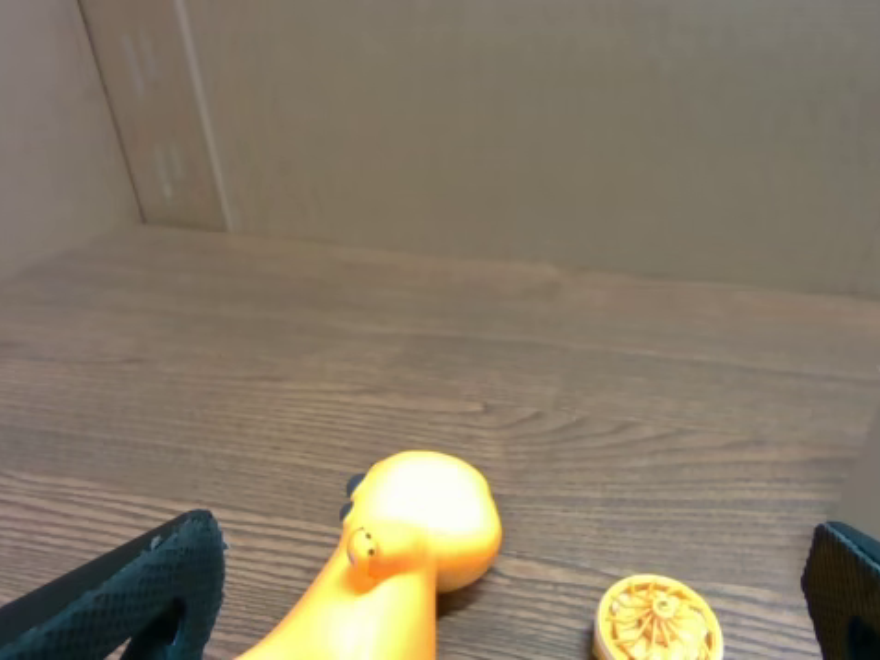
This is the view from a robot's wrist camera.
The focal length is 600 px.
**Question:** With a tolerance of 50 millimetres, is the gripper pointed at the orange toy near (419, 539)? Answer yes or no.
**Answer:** No.

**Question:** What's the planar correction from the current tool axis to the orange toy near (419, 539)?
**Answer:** 38 millimetres to the left / 102 millimetres down.

